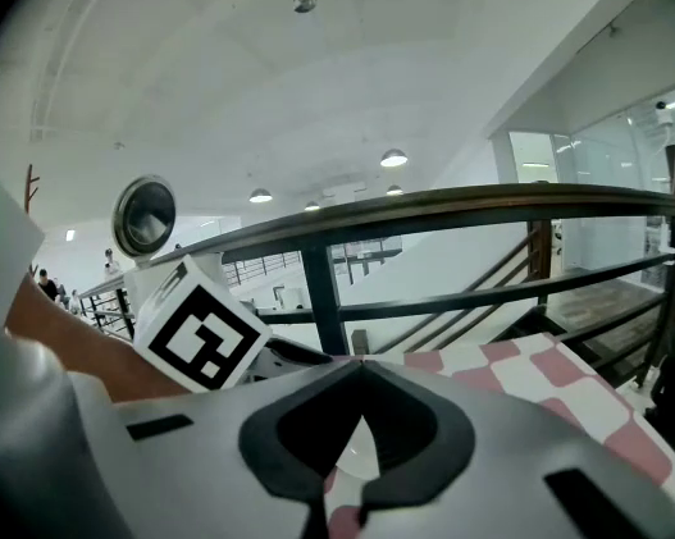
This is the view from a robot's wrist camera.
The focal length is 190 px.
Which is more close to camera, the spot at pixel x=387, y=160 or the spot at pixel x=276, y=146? spot at pixel x=387, y=160
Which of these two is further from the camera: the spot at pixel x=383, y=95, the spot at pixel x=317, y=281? spot at pixel x=383, y=95
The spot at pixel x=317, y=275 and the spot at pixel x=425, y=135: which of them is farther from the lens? spot at pixel x=425, y=135
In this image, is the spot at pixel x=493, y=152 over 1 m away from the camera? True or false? true
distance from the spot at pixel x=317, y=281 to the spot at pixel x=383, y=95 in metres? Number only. 3.89
